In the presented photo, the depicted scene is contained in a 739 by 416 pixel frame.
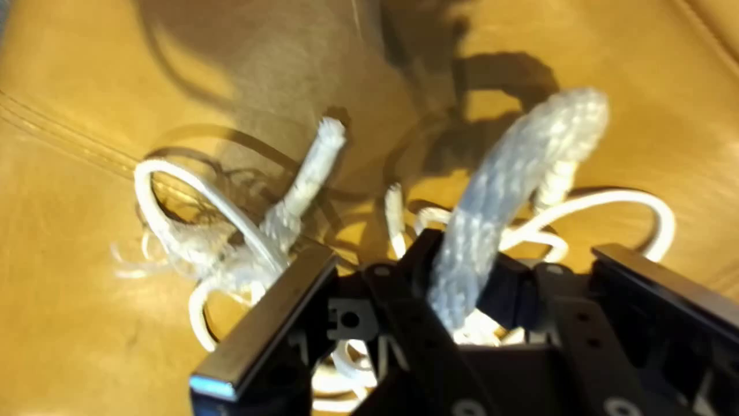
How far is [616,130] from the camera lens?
8.81 inches

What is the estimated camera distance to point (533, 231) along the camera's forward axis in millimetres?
239

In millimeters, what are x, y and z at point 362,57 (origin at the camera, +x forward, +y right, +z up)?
(200, -3, 71)

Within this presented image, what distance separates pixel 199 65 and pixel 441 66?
115 millimetres

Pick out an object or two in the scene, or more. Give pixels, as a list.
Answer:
- thick pale rope (503, 173)

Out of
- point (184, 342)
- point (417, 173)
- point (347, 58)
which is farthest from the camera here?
point (184, 342)

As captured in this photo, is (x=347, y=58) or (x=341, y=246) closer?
(x=347, y=58)

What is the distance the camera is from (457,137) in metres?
0.22

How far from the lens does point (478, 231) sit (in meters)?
0.14

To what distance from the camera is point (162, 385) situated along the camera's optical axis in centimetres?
28.9

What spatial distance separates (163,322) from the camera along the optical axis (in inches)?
10.48

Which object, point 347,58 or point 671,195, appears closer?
point 347,58

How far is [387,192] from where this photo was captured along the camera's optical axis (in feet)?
0.76

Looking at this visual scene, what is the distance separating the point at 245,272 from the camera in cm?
23.4

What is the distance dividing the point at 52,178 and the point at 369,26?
180mm

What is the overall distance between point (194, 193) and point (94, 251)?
0.230 feet

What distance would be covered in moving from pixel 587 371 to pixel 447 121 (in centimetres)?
15.8

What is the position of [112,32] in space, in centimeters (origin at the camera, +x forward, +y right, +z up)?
(19.1, -11.6, 7.9)
